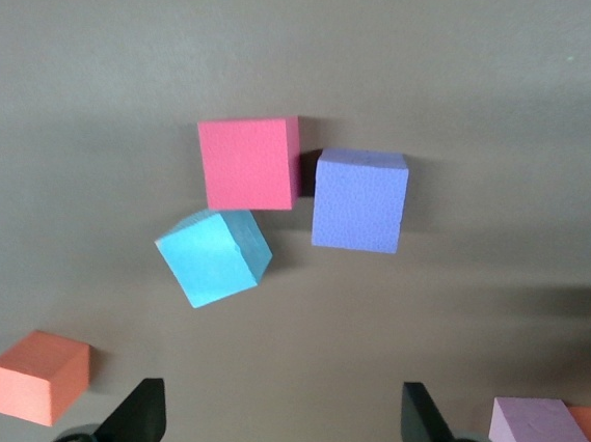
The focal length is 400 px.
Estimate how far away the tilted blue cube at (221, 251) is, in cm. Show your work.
Real size ≈ 7.8 cm
Endpoints: (174, 276), (260, 231)
Apparent size = √((260 - 174)² + (276 - 231)²) = 97 px
Distance from the camera = focal length × real size / apparent size = 400 × 7.8 / 97 = 32.2 cm
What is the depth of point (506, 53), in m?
0.28
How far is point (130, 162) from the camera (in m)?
0.34
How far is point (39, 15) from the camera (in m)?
0.31
